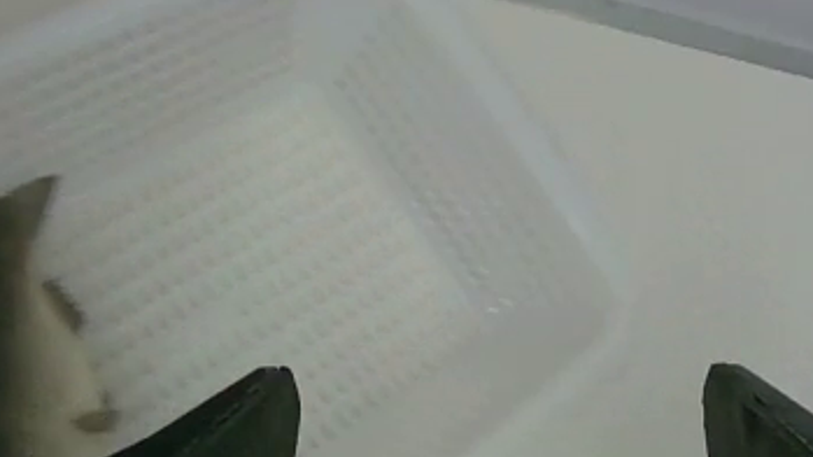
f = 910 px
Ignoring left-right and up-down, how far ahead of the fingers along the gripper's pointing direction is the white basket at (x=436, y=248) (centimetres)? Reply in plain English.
Looking down the gripper's axis, the fingertips are behind the white basket at (x=436, y=248) by 26.2 centimetres.
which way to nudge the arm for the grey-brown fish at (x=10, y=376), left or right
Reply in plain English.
In this image, the grey-brown fish at (x=10, y=376) sits on the gripper's left.
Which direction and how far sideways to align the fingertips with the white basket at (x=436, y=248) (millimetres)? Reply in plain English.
Measured left/right from the fingertips, the white basket at (x=436, y=248) sits 35 millimetres left.
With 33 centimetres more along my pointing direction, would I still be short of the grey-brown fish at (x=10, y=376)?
No
